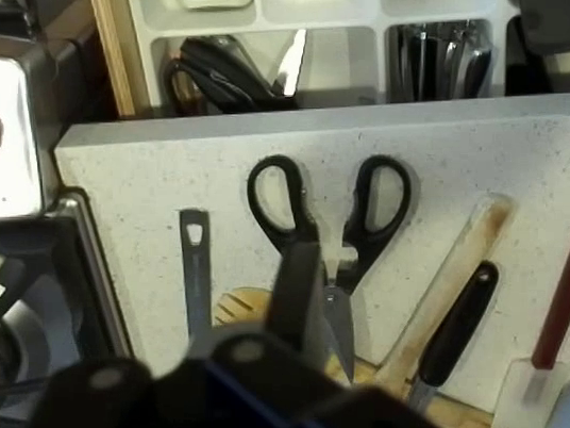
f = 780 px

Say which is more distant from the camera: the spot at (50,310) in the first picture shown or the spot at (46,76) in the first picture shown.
The spot at (50,310) in the first picture shown.

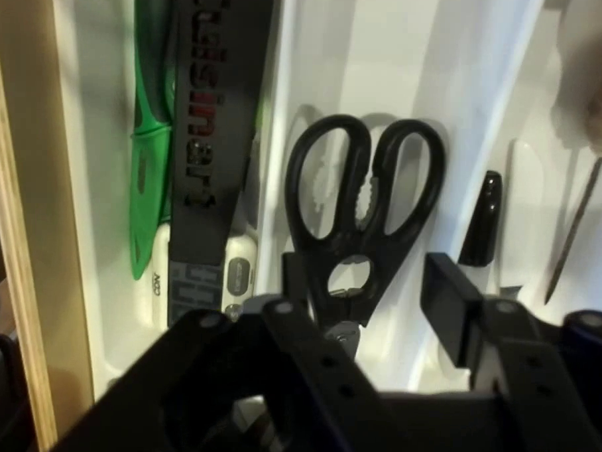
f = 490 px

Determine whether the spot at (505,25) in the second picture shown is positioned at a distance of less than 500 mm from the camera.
Yes.

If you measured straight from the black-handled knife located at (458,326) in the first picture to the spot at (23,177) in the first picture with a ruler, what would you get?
333 mm.

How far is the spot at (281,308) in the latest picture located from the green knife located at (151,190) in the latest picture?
162 mm.

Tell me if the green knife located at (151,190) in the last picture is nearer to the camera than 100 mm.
No.

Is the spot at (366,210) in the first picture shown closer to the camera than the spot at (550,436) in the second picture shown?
No.

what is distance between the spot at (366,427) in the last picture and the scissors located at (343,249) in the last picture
158 mm.

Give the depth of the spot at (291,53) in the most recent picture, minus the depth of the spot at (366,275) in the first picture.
-391 mm.

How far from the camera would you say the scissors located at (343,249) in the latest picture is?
233 mm.

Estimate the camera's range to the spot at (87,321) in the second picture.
279 mm.

